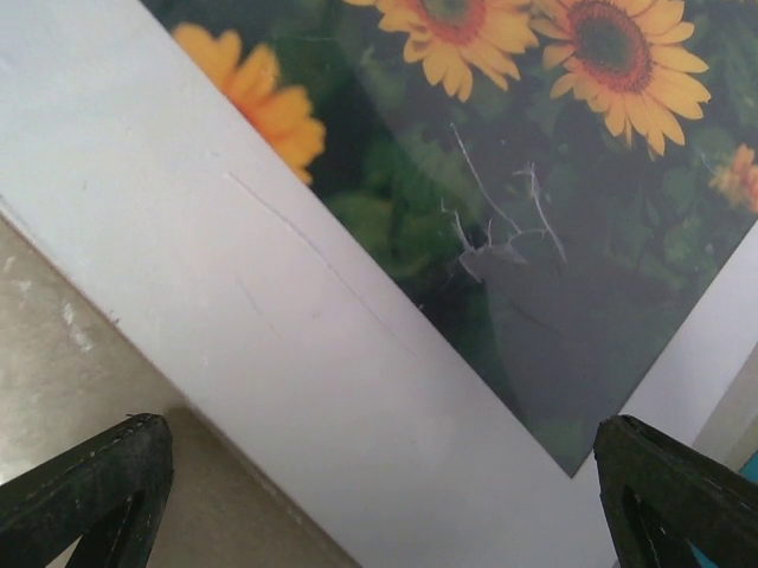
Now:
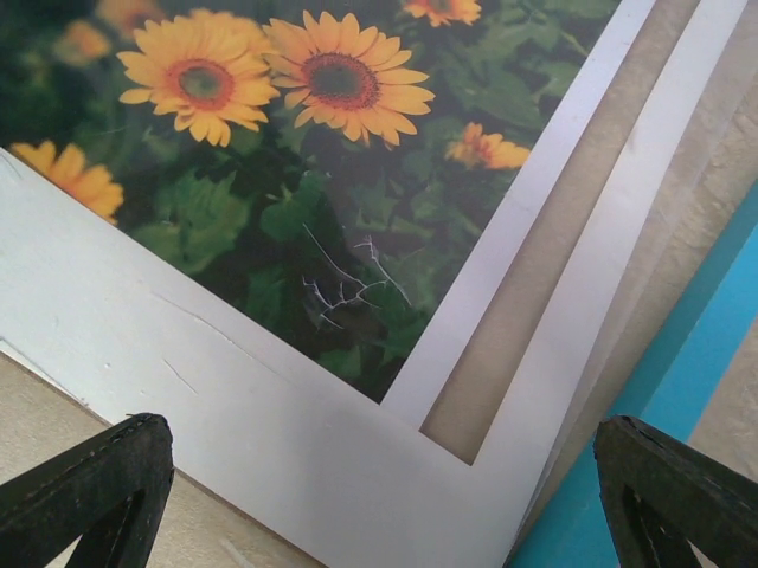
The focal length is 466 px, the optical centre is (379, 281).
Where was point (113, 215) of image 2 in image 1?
[306, 168]
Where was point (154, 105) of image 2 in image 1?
[380, 15]
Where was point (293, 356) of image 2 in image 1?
[509, 422]
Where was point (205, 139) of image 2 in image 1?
[440, 83]
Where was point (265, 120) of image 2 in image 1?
[517, 76]
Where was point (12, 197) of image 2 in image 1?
[176, 108]
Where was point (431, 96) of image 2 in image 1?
[707, 96]
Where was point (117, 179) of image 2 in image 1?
[320, 114]
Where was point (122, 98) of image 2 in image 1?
out of view
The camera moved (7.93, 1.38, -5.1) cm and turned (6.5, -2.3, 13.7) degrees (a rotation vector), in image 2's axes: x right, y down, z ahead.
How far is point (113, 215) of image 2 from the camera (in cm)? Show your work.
Same point in image 1: (306, 168)
Lens distortion: small
With the camera's turn undone = (306, 168) rotated by (-6.5, 2.3, -13.7) degrees = (308, 240)
Disparity in x = 308 - 113 = 195 px
Pixels from centre = 308 - 379 = -71 px
Depth = (focal length * move right - pixels from centre * move ahead) / disparity = (466 * 7.93 - (-71) * (-5.1)) / 195 = (3695.38 - 362.1) / 195 = 3333.28 / 195 = 17.1 cm
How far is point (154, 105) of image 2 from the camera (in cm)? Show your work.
Same point in image 1: (380, 15)
Lens distortion: small
With the camera's turn undone = (380, 15) rotated by (-6.5, 2.3, -13.7) degrees = (345, 86)
Disparity in x = 345 - 154 = 191 px
Pixels from centre = 345 - 379 = -34 px
Depth = (focal length * move right - pixels from centre * move ahead) / disparity = (466 * 7.93 - (-34) * (-5.1)) / 191 = (3695.38 - 173.4) / 191 = 3521.98 / 191 = 18.4 cm
